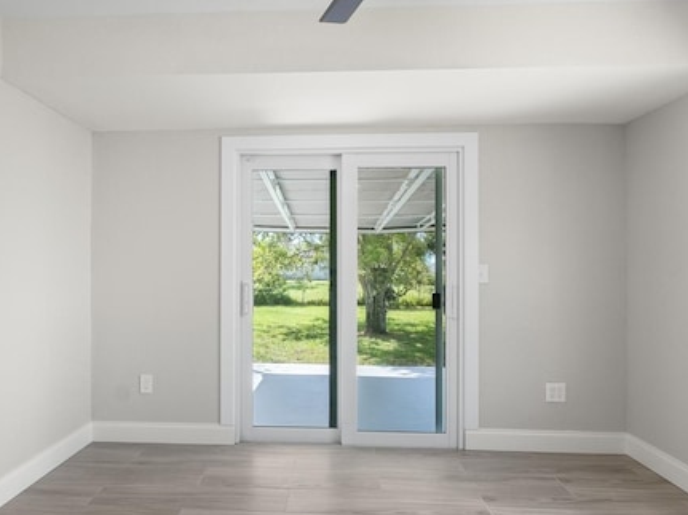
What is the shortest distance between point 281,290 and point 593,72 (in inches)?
92.1

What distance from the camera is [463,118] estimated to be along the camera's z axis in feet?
11.3

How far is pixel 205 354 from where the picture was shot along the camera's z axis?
3.69 metres

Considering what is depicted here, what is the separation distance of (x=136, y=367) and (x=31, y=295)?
3.04 ft

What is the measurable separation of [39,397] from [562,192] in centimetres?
350

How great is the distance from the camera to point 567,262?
11.6 feet

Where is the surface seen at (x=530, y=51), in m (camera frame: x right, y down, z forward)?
(0.90, -0.99, 2.60)

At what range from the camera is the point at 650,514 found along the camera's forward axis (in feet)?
8.53

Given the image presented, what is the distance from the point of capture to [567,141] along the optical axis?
3.56 metres

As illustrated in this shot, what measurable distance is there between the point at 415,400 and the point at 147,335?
1922mm

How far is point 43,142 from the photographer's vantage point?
3.17 meters

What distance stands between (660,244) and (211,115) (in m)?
2.83

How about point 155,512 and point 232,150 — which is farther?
point 232,150

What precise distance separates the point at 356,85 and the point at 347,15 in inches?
30.2

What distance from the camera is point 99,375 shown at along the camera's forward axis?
3.71m

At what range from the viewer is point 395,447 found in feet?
11.8

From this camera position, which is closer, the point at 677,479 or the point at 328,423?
the point at 677,479

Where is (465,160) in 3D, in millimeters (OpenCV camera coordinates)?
(814, -650, 3585)

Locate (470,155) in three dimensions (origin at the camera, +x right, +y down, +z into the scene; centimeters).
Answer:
(84, -68, 358)

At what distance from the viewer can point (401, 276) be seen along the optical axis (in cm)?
371

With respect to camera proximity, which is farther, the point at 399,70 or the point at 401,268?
the point at 401,268
